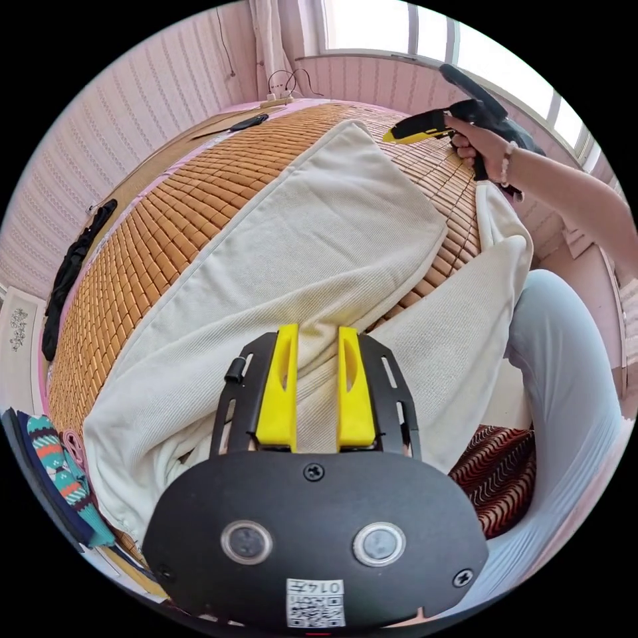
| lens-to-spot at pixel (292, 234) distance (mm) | 227 |
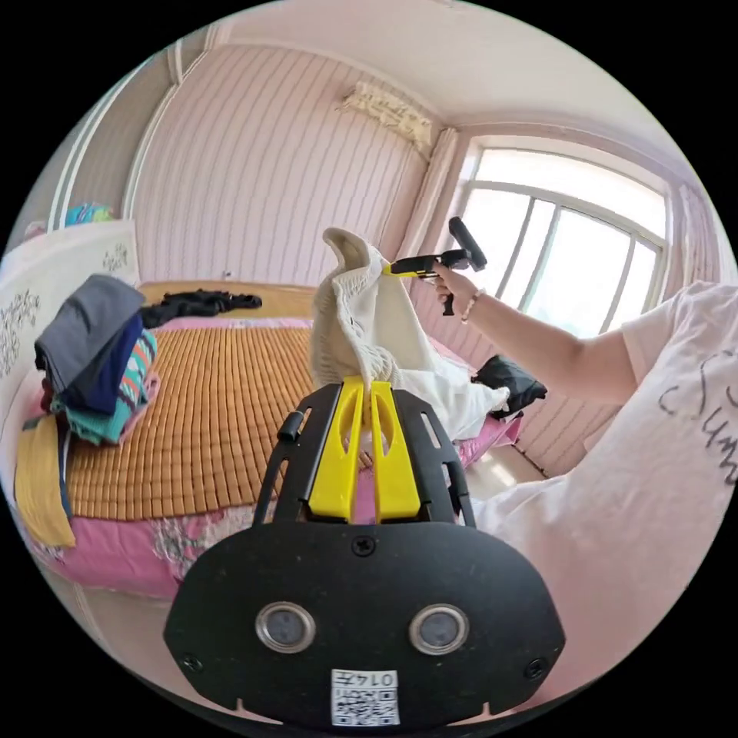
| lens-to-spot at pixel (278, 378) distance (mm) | 729 |
